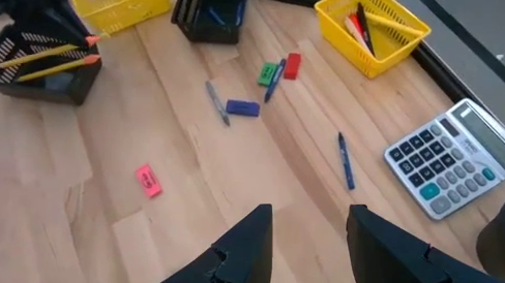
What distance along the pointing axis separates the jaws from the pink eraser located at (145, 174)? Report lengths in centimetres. about 33.2 centimetres
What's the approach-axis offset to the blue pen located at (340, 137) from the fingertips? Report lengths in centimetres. about 37.2 centimetres
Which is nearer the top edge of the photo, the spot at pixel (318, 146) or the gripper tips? the spot at pixel (318, 146)
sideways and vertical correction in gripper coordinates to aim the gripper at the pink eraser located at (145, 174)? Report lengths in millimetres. 199 millimetres left / 125 millimetres down
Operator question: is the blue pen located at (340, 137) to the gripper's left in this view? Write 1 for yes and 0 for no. 0
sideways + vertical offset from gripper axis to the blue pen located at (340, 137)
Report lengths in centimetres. 7.5 centimetres right / 8.5 centimetres down
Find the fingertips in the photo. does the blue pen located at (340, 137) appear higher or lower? higher
